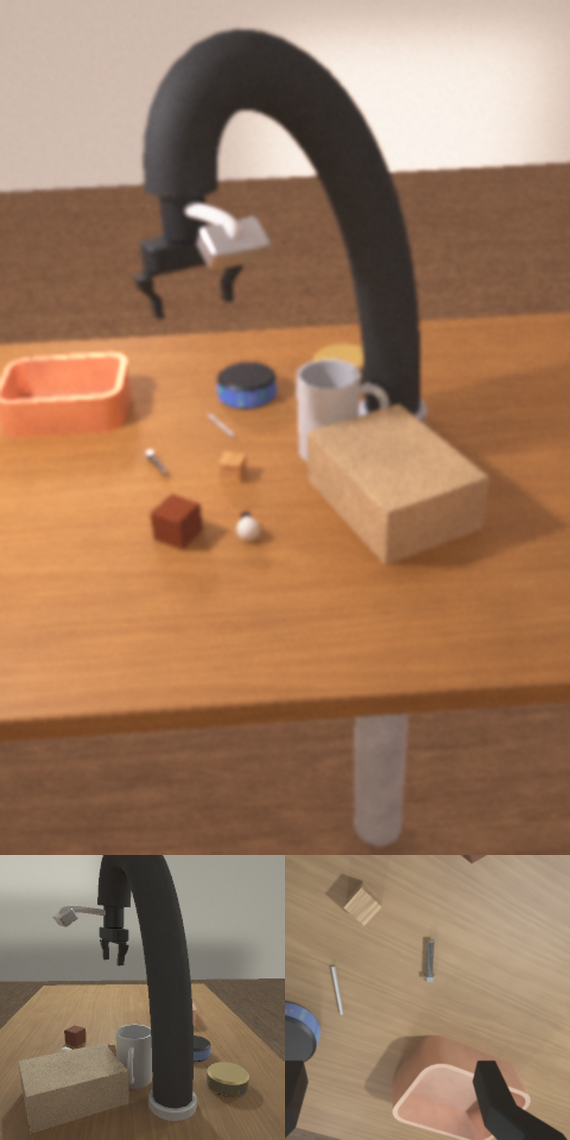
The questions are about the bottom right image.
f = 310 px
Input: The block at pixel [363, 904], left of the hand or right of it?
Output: Looks like left.
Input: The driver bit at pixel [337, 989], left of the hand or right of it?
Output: Looks like left.
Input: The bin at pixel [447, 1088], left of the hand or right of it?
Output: Looks like right.
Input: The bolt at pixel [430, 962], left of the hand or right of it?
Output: Looks like right.
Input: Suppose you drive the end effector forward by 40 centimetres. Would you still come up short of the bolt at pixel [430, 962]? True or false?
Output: False
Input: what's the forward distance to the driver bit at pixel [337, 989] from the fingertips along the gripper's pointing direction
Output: About 22.0 centimetres, forward only.
